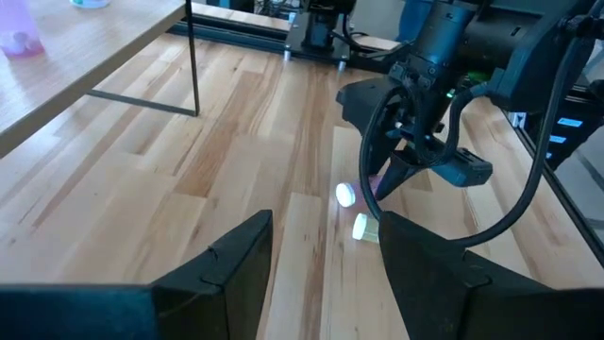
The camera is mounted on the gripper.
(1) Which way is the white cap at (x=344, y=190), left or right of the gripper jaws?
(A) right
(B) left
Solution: A
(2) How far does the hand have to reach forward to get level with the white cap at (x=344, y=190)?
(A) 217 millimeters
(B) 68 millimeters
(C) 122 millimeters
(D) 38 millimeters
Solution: A
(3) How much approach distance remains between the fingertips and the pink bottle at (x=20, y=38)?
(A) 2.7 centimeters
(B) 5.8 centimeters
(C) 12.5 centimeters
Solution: C
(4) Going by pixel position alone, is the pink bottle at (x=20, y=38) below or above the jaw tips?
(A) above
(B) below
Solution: A
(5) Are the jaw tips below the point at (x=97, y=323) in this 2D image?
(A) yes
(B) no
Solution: B
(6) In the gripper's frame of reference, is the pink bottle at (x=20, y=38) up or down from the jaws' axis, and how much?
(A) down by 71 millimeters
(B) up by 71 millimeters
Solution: B
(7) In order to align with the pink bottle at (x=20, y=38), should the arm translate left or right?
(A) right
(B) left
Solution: B
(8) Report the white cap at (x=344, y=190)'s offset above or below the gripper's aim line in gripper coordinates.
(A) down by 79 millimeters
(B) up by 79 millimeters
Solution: A
